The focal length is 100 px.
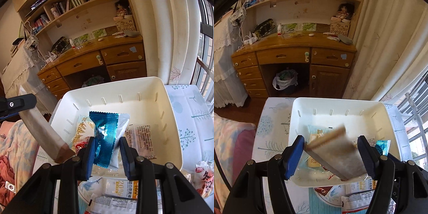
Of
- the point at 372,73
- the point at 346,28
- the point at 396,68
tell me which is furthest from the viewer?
the point at 346,28

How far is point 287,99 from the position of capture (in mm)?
407

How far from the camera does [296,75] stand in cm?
119.8

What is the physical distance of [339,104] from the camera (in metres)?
0.332

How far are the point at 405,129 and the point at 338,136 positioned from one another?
1.556 feet

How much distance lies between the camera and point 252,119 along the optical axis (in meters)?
1.010

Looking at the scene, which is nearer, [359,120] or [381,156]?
[381,156]

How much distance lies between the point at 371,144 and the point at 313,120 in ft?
0.714

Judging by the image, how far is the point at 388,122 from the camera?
28.7 cm

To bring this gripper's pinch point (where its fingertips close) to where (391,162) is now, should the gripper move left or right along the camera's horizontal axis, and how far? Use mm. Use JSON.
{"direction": "right", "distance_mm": 45}

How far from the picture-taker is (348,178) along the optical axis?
119 millimetres

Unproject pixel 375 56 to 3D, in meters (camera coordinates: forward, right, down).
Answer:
(0.372, 0.244, -0.238)

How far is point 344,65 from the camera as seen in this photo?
30.38 inches

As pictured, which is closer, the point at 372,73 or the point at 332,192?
the point at 332,192

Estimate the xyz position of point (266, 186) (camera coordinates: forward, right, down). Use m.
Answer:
(0.210, -0.179, 0.243)

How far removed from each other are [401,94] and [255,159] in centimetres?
64.3

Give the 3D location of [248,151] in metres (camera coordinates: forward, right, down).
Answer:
(0.468, -0.459, 0.266)

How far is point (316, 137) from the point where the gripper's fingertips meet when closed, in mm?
164

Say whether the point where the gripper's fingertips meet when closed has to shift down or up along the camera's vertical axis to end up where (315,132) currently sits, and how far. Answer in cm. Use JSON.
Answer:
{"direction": "down", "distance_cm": 3.4}

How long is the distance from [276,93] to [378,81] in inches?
46.23

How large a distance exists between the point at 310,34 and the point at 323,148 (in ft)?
3.196

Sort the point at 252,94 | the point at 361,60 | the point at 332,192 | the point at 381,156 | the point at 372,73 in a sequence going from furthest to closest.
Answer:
the point at 252,94 → the point at 361,60 → the point at 372,73 → the point at 332,192 → the point at 381,156

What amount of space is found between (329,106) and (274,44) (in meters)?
0.717

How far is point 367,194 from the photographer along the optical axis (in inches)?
7.27

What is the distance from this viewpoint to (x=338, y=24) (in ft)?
2.532

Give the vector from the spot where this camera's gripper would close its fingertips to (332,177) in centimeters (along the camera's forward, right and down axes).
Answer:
(11.1, 1.9, 16.4)
